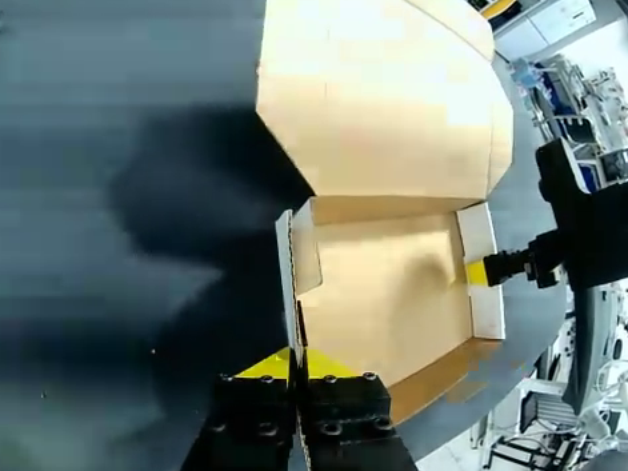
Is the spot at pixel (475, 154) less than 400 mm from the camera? yes
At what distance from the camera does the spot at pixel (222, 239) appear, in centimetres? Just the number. 16.6
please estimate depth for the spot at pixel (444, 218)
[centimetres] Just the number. 24.9
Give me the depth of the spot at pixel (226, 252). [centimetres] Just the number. 16.6
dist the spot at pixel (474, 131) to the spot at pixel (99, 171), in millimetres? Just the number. 266
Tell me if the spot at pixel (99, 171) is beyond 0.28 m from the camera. no
